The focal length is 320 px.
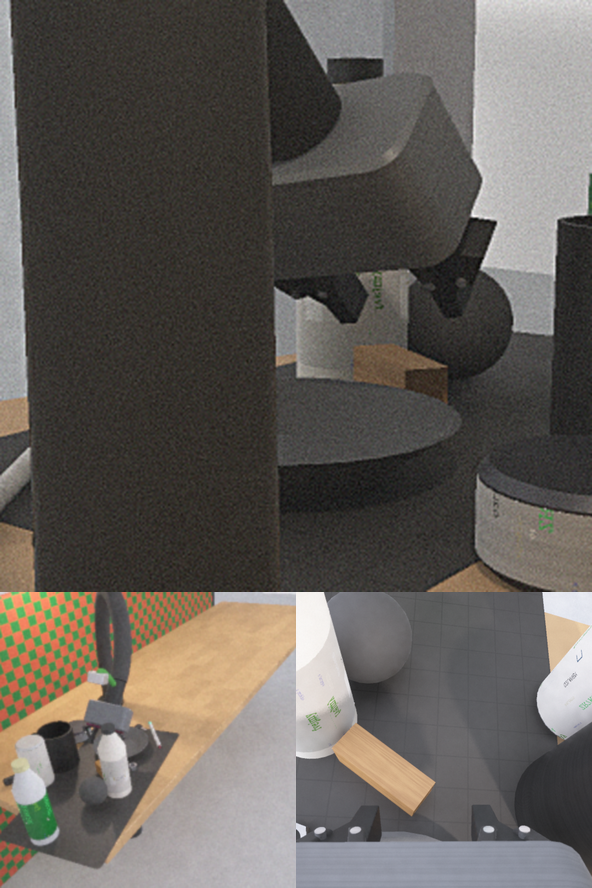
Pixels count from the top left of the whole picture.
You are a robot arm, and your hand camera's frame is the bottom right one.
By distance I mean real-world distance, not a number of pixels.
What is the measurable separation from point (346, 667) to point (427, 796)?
0.104 m

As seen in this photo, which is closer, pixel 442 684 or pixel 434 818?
pixel 434 818

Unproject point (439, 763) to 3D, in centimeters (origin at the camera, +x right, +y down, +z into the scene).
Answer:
(-0.3, 1.7, 23.5)

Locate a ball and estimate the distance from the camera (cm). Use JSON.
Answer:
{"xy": [370, 635], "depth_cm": 19.6}

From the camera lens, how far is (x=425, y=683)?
25.6 cm

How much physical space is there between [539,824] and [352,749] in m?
0.125

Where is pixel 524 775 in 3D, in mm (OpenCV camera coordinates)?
(59, 26, 233)

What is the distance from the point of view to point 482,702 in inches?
10.14

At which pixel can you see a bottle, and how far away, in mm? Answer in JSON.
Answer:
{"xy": [296, 672], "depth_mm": 131}

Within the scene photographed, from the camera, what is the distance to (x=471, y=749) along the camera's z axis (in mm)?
242

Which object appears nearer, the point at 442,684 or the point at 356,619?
the point at 356,619

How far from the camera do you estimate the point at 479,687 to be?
0.860 feet

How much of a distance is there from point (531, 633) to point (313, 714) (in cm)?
21.0

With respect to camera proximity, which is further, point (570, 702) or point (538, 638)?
point (538, 638)

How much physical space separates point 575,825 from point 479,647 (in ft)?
0.571

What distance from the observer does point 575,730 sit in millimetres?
234

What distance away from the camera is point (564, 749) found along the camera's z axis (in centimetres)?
17.9

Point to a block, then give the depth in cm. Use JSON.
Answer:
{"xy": [383, 769], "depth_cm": 19.8}

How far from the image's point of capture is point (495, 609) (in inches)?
11.53

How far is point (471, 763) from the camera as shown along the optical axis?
0.782 feet
